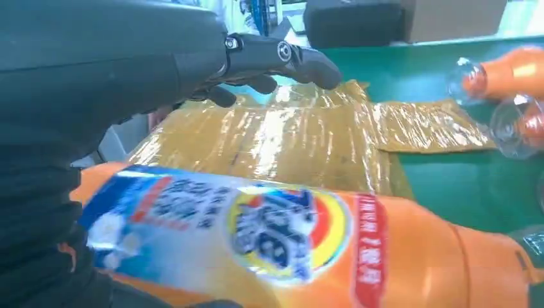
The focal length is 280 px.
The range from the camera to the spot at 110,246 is 14 cm.
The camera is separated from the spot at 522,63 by 34 cm.
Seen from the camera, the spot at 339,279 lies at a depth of 12 cm.
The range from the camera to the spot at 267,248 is 13 cm.
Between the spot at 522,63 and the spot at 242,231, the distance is 41 cm.
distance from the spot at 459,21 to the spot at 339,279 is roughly 77 cm
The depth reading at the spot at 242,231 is 14 cm.
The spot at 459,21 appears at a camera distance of 65 cm.
